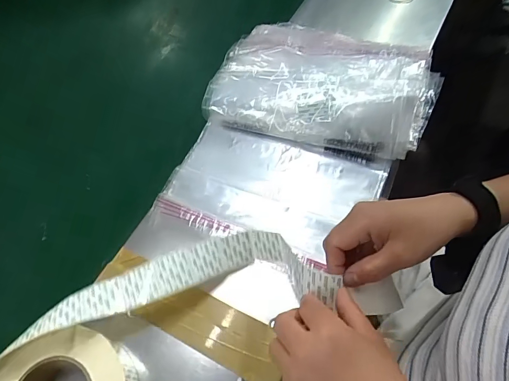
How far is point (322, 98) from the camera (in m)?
0.536
